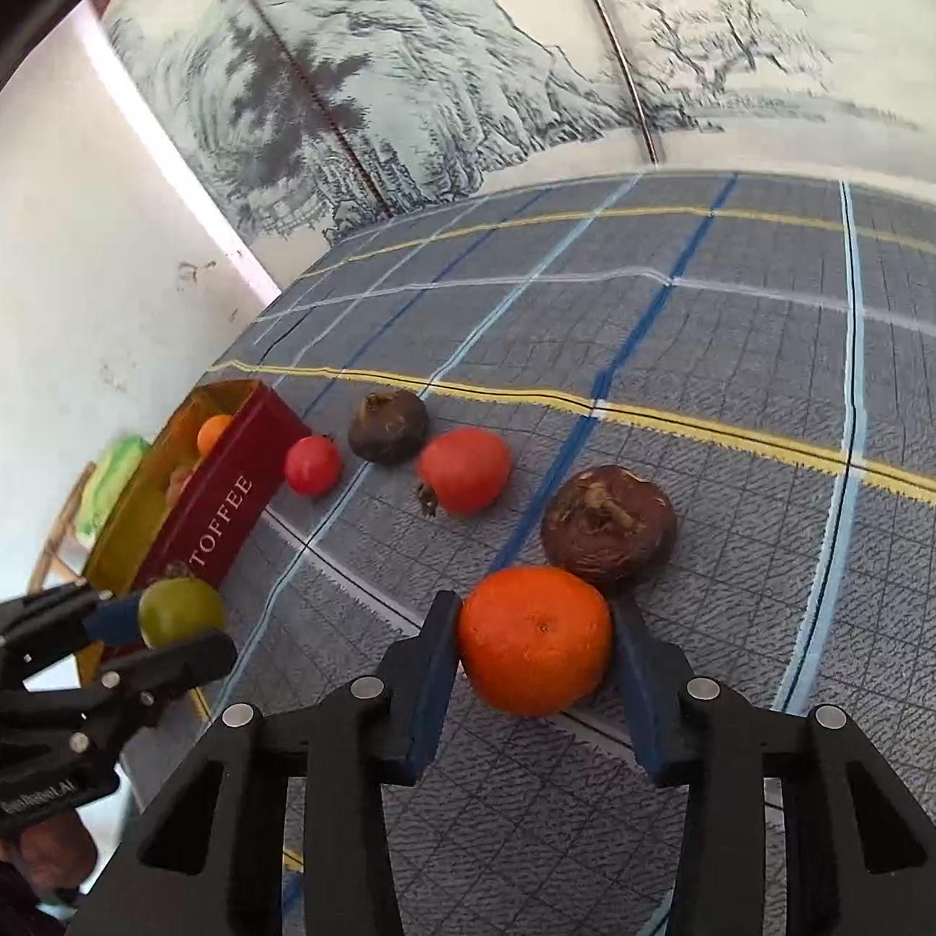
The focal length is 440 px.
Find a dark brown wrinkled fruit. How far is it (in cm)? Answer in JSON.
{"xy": [608, 528], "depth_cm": 12.2}
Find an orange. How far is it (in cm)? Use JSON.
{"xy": [532, 625], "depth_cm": 10.0}
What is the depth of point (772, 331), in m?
0.175
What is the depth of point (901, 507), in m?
0.109
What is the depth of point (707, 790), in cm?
5.2
